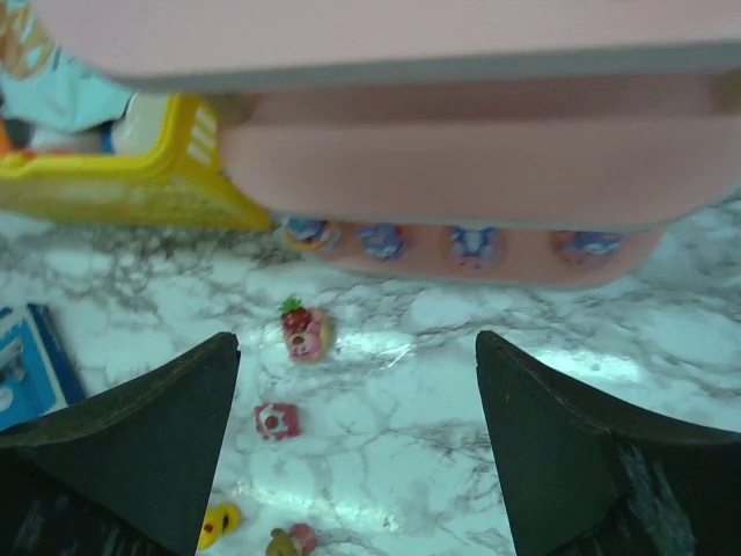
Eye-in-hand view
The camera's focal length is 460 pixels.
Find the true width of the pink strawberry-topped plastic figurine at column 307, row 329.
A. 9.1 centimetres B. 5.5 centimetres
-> B.
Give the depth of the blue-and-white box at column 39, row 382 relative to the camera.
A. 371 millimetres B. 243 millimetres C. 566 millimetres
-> C.
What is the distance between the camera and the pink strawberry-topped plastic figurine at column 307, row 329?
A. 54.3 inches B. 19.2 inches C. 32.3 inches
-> B.
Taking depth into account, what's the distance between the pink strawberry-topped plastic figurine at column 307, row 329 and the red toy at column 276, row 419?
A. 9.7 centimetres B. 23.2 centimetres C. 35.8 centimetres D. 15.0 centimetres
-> A.
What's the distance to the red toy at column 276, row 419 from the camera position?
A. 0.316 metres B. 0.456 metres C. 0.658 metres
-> B.
